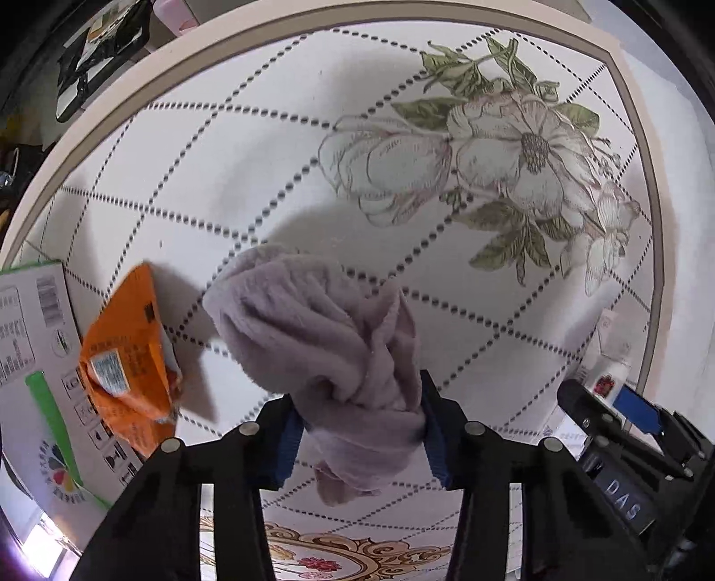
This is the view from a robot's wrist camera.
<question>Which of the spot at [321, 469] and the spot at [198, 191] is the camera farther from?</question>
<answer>the spot at [321, 469]</answer>
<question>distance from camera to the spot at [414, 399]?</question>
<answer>95 millimetres</answer>
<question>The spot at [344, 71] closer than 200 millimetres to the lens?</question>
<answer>yes</answer>
